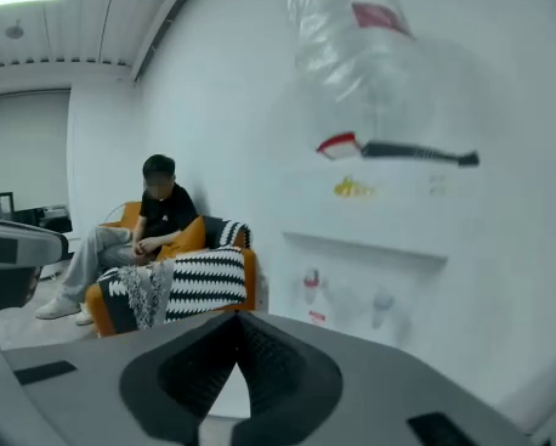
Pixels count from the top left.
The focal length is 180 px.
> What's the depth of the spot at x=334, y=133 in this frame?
29.6 cm
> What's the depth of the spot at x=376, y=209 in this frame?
22.3 cm
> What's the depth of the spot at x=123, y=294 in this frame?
39.3 cm
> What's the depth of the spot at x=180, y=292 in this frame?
52.0 cm
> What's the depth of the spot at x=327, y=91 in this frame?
27.5 cm
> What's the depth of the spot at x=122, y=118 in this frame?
176.1 cm
